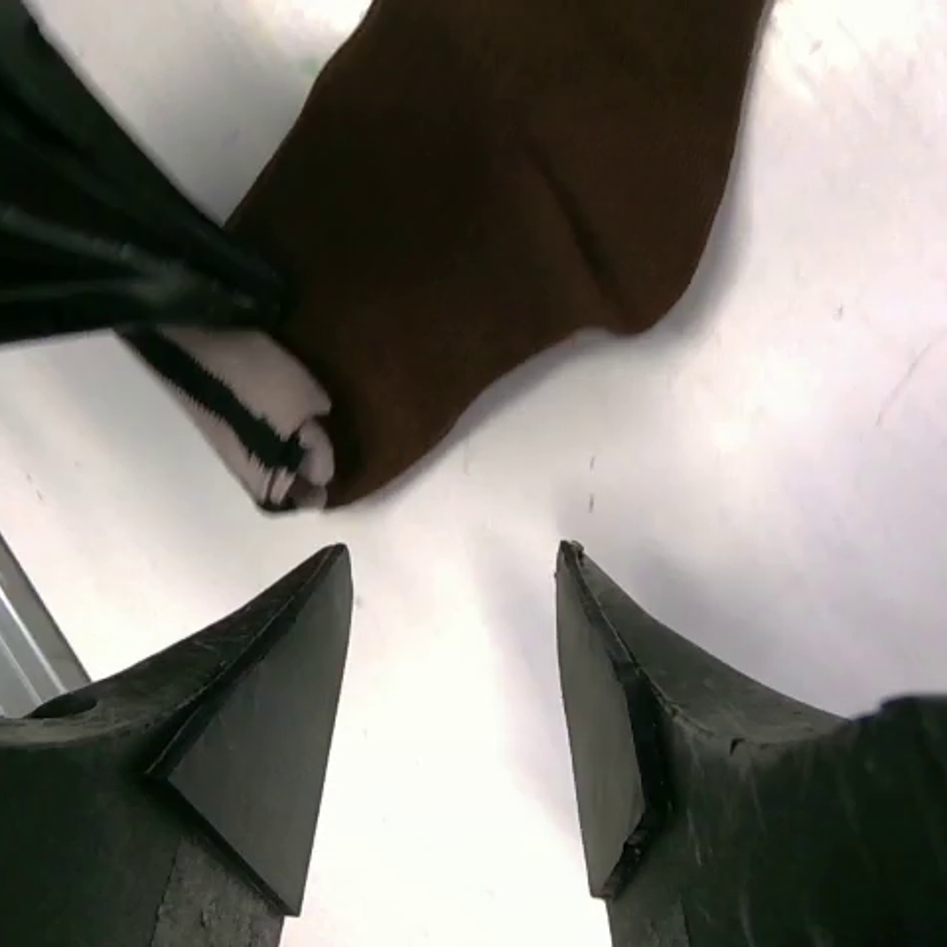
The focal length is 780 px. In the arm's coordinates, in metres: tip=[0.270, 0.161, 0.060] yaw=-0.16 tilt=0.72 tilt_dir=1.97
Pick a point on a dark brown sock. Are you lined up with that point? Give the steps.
Dark brown sock: pixel (494, 182)
Going straight down, the gripper lands at: (545, 493)
Error right in the image: about -0.009 m
Error up in the image: about 0.073 m
Image right, in the arm's axes = (cos(yaw), sin(yaw)) = (cos(-0.16), sin(-0.16)) = (0.987, -0.159)
Image up, in the arm's axes = (-sin(yaw), cos(yaw)) = (0.159, 0.987)
Move = error right * image right + error up * image up = -0.009 * (0.987, -0.159) + 0.073 * (0.159, 0.987) = (0.003, 0.073) m
New position = tip + move = (0.270, 0.161) + (0.003, 0.073) = (0.273, 0.234) m
Distance to move = sqrt(0.003^2 + 0.073^2) = 0.073 m
Lined up (within 0.02 m)? 0.073 >= 0.02, so no
